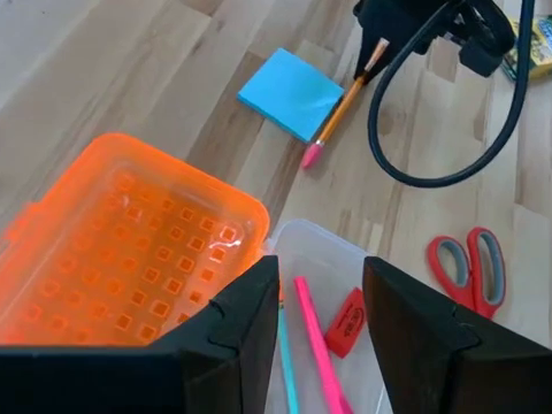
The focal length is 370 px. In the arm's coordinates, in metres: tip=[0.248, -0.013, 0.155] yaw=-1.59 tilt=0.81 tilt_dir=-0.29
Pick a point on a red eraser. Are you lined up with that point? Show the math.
Red eraser: pixel (347, 322)
Where the gripper would land, going straight down: (242, 334)
Error right in the picture ≈ 0.077 m
Error up in the picture ≈ 0.010 m
Picture right, in the arm's axes = (cos(yaw), sin(yaw)) = (cos(-1.59), sin(-1.59)) = (-0.019, -1.000)
Picture up, in the arm's axes = (-sin(yaw), cos(yaw)) = (1.000, -0.019)
Move = error right × picture right + error up × picture up = 0.077 × (-0.019, -1.000) + 0.010 × (1.000, -0.019) = (0.009, -0.077) m
Target = tip + move = (0.248, -0.013) + (0.009, -0.077) = (0.257, -0.090) m
Length of the move = √(0.009² + (-0.077)²) = 0.078 m
Lined up (within 0.02 m)? 0.078 ≥ 0.02, so no
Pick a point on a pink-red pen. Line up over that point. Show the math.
Pink-red pen: pixel (319, 344)
Where the gripper would land, going straight down: (242, 334)
Error right in the picture ≈ 0.054 m
Error up in the picture ≈ -0.006 m
Picture right, in the arm's axes = (cos(yaw), sin(yaw)) = (cos(-1.59), sin(-1.59)) = (-0.019, -1.000)
Picture up, in the arm's axes = (-sin(yaw), cos(yaw)) = (1.000, -0.019)
Move = error right × picture right + error up × picture up = 0.054 × (-0.019, -1.000) + (-0.006) × (1.000, -0.019) = (-0.007, -0.054) m
Target = tip + move = (0.248, -0.013) + (-0.007, -0.054) = (0.241, -0.067) m
Length of the move = √((-0.007)² + (-0.054)²) = 0.054 m
Already lined up (within 0.02 m)? 0.054 ≥ 0.02, so no
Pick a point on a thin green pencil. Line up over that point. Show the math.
Thin green pencil: pixel (285, 368)
Where the gripper would land, going straight down: (242, 334)
Error right in the picture ≈ 0.031 m
Error up in the picture ≈ -0.021 m
Picture right, in the arm's axes = (cos(yaw), sin(yaw)) = (cos(-1.59), sin(-1.59)) = (-0.019, -1.000)
Picture up, in the arm's axes = (-sin(yaw), cos(yaw)) = (1.000, -0.019)
Move = error right × picture right + error up × picture up = 0.031 × (-0.019, -1.000) + (-0.021) × (1.000, -0.019) = (-0.022, -0.031) m
Target = tip + move = (0.248, -0.013) + (-0.022, -0.031) = (0.226, -0.044) m
Length of the move = √((-0.022)² + (-0.031)²) = 0.038 m
Already lined up (within 0.02 m)? 0.038 ≥ 0.02, so no
